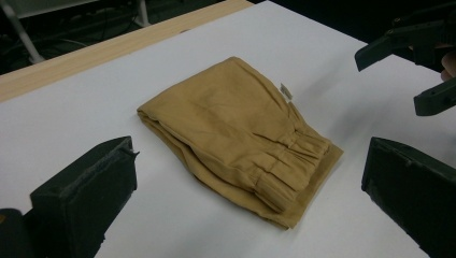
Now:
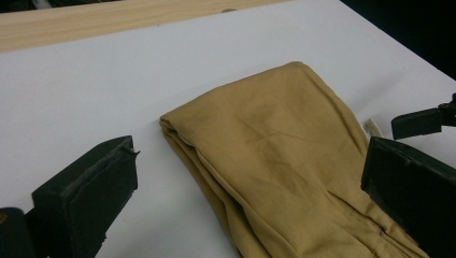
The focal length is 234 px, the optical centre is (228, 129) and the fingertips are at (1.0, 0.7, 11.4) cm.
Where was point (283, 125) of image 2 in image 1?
[222, 99]
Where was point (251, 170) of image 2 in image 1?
[198, 128]
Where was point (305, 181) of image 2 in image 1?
[235, 128]
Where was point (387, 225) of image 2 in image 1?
[289, 143]
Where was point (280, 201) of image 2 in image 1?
[213, 139]
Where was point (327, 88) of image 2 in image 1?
[253, 70]
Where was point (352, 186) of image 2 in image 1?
[270, 127]
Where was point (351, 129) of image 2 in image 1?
[271, 93]
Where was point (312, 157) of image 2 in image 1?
[243, 115]
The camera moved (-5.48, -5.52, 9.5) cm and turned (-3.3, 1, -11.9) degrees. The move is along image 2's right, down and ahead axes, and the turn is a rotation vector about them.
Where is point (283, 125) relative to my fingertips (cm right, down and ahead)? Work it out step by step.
In image 1: (222, 99)
Lens distortion: small
Without the rotation = (222, 99) rotated by (3.3, -1, 11.9) degrees = (226, 84)
Shift in x = 226 - 283 = -57 px
Pixels from centre = 226 - 228 = -2 px
Depth = (focal length * move right - pixels from centre * move ahead) / shift = (234 * (-5.48) - (-2) * 9.5) / (-57) = (-1282.32 - (-19)) / (-57) = -1263.32 / (-57) = 22.2 cm
Right of the camera = (x - centre x) * depth / focal length = (283 - 228) * 22.2 / 234 = 5.2 cm
Down from the camera = (y - centre y) * depth / focal length = (125 - 129) * 22.2 / 234 = -0.4 cm
From the fingertips = (right, down, depth) - fingertips = (5.2, -0.4, 22.2) - (1.0, 0.7, 11.4) = (4.2, -1.1, 10.8) cm
Between the fingers? no
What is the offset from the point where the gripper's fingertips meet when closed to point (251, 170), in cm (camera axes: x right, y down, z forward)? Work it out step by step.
In image 1: (198, 128)
Lens distortion: small
Without the rotation = (198, 128) rotated by (3.3, -1, 11.9) degrees = (196, 108)
Shift in y = 108 - 170 = -62 px
Pixels from centre = 108 - 129 = -21 px
Depth = (focal length * move down - pixels from centre * move ahead) / shift = (234 * (-5.52) - (-21) * 9.5) / (-62) = (-1291.68 - (-199.5)) / (-62) = -1092.18 / (-62) = 17.6 cm
Right of the camera = (x - centre x) * depth / focal length = (251 - 228) * 17.6 / 234 = 1.7 cm
Down from the camera = (y - centre y) * depth / focal length = (170 - 129) * 17.6 / 234 = 3.1 cm
From the fingertips = (right, down, depth) - fingertips = (1.7, 3.1, 17.6) - (1.0, 0.7, 11.4) = (0.7, 2.4, 6.2) cm
Between the fingers? no
